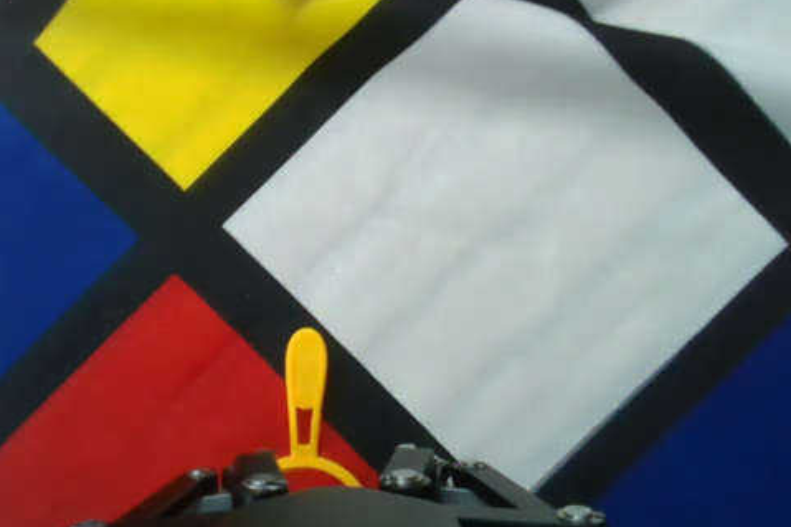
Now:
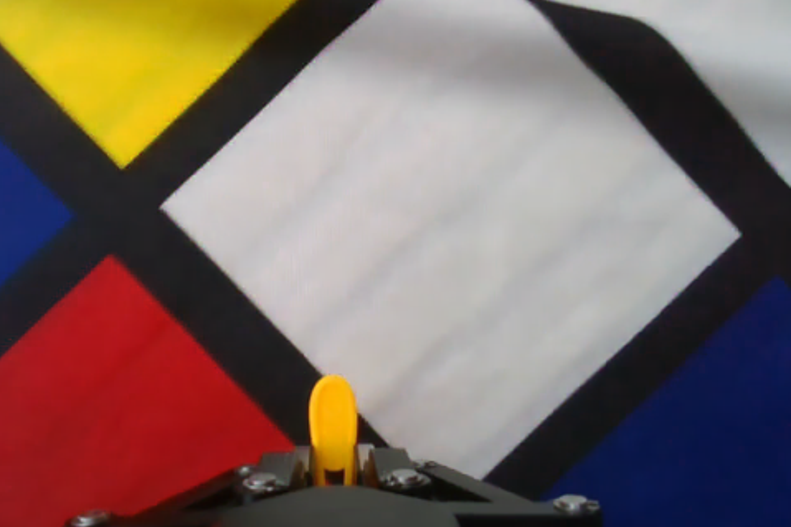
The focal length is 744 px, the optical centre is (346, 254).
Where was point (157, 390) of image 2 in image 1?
[222, 405]
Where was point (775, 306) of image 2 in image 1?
out of view
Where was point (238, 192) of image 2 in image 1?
[297, 213]
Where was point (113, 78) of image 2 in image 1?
[173, 103]
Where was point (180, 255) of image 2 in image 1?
[242, 274]
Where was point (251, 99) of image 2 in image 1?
[308, 122]
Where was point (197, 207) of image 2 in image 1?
[257, 226]
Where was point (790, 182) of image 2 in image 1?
out of view
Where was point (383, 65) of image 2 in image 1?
[437, 86]
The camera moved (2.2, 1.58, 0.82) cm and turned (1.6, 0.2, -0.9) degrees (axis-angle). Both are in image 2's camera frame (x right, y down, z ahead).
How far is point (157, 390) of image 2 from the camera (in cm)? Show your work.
Match in image 1: (222, 405)
Lens distortion: small
With the camera's turn undone = (222, 405) rotated by (-1.6, -0.2, 0.9) degrees = (216, 425)
Disparity in x = 216 - 157 = 59 px
Pixels from centre = 216 - 346 = -130 px
Depth = (focal length * move right - pixels from centre * move ahead) / disparity = (744 * 2.2 - (-130) * 0.82) / 59 = (1636.8 - (-106.6)) / 59 = 1743.4 / 59 = 29.5 cm
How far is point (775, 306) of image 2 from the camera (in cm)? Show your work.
Match in image 1: out of view, so can't triangulate
Estimated depth ≈ 29.5 cm
